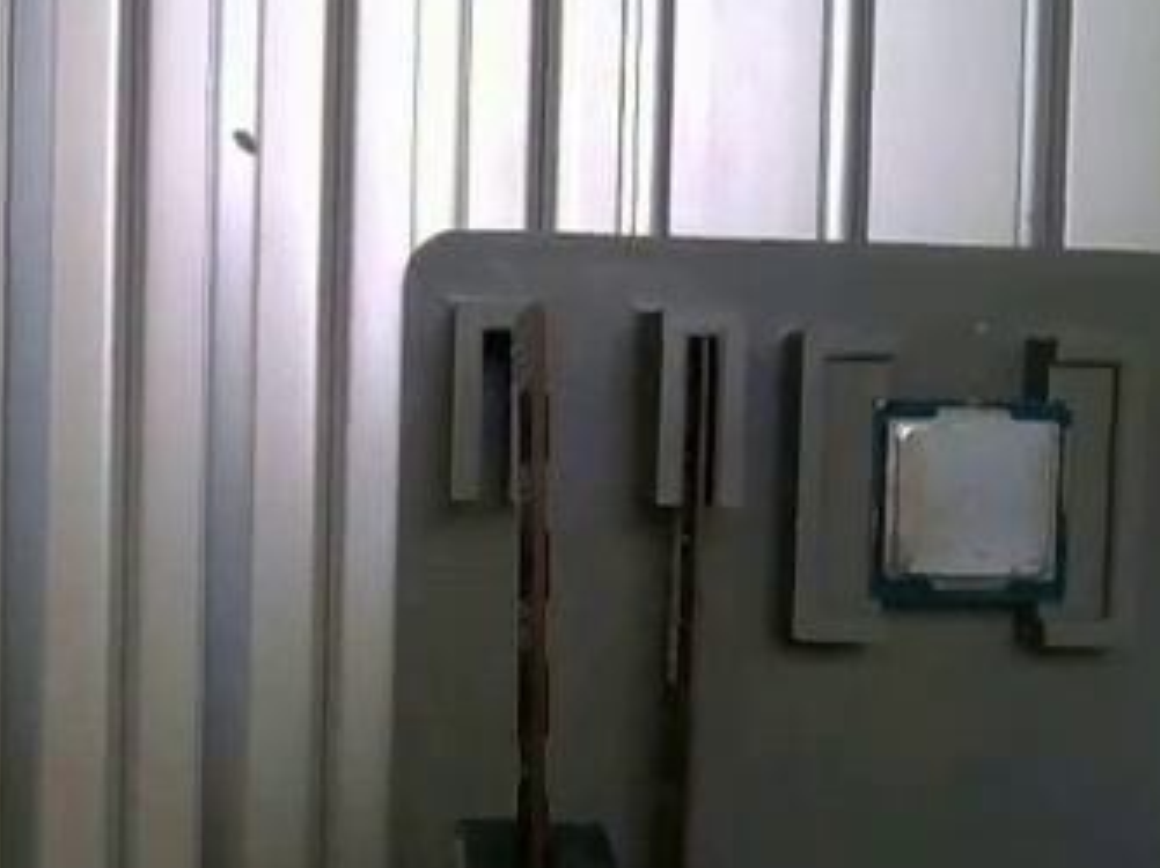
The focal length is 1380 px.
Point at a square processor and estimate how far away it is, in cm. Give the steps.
Position in the image: (970, 529)
Edge pixels: (967, 606), (972, 405)
Size in the image = √((972 - 967)² + (606 - 405)²) = 201 px
True size ≈ 3.7 cm
Depth = focal length · true size / size in the image = 1380 · 3.7 / 201 = 25.4 cm
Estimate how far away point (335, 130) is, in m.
0.265
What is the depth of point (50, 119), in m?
0.264
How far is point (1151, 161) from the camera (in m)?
0.268
